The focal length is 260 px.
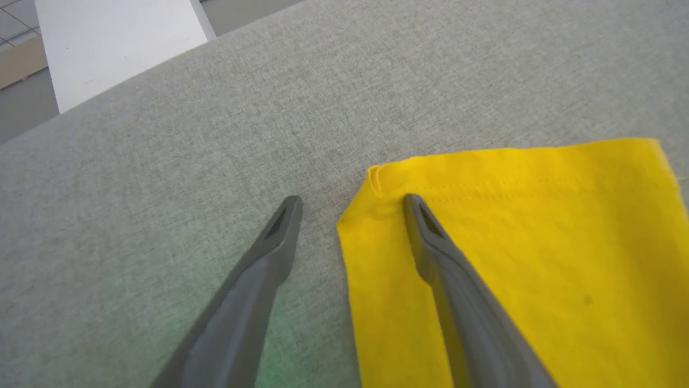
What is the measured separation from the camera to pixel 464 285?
0.069m

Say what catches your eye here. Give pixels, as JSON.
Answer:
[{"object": "cloth", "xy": [538, 243]}, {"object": "white board", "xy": [119, 43]}]

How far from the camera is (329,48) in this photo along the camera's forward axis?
13.8cm

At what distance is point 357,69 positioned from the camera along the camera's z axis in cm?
13.5
